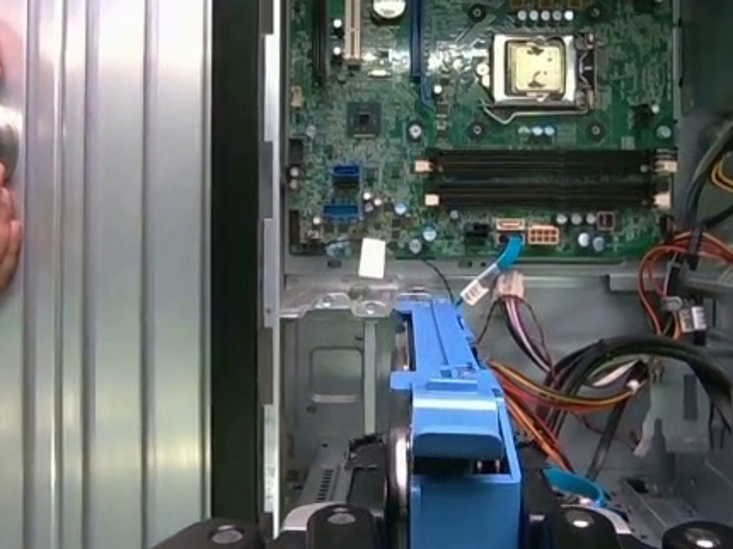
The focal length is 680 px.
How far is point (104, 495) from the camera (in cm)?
44.3
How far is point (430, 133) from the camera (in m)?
0.428
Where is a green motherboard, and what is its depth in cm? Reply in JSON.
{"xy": [481, 53], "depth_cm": 42.8}
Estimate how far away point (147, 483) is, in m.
0.443
